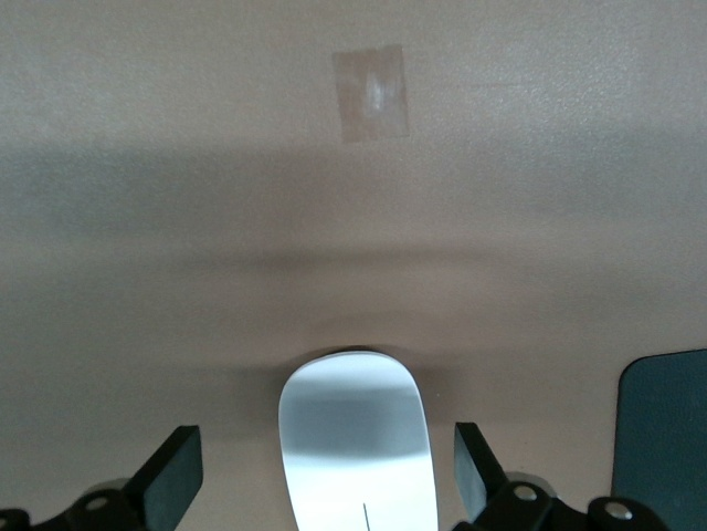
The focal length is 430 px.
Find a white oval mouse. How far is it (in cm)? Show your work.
Pixel: (355, 439)
Endpoints: (283, 453), (428, 436)
Size in the image = √((428 - 283)² + (453 - 436)²) = 146 px
Actual size ≈ 5.9 cm
Distance from the camera = focal length × actual size / size in the image = 430 × 5.9 / 146 = 17.4 cm
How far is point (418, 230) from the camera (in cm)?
16.4
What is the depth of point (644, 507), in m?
0.096
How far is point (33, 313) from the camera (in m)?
0.167
